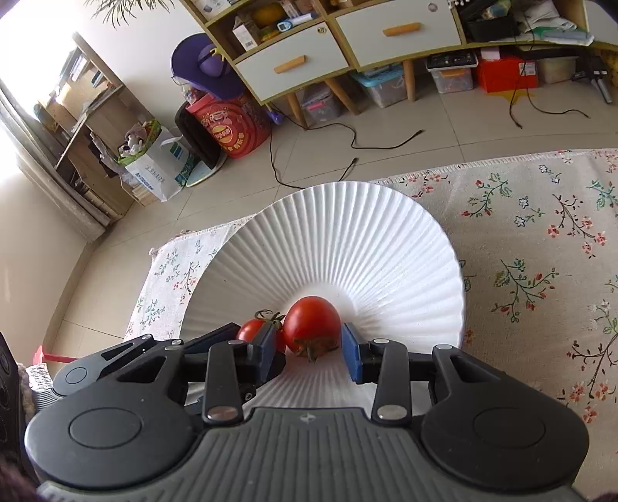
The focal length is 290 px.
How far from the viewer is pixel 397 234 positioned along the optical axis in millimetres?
175

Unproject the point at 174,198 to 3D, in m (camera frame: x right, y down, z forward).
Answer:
(-0.696, -0.336, 1.385)

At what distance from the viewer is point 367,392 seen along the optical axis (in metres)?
0.14

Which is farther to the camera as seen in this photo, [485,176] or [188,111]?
[188,111]

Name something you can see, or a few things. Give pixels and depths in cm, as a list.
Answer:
- rounder tomato [311,323]: 15.8 cm

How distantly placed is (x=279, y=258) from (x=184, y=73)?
103.7 centimetres

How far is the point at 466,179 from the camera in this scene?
202mm

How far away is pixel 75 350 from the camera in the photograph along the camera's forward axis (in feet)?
3.79

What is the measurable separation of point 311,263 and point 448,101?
2.973ft

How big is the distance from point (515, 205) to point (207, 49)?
3.727 ft

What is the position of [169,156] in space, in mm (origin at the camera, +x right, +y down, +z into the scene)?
(-699, -539, 1283)

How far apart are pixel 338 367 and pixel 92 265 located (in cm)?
218.5

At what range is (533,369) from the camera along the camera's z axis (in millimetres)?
118

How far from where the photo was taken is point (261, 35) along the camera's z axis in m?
0.75

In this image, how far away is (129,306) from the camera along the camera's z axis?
1.06 metres

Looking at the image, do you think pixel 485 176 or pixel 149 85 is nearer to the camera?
pixel 485 176

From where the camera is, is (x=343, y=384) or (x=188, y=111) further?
(x=188, y=111)

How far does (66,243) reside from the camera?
1.63 m
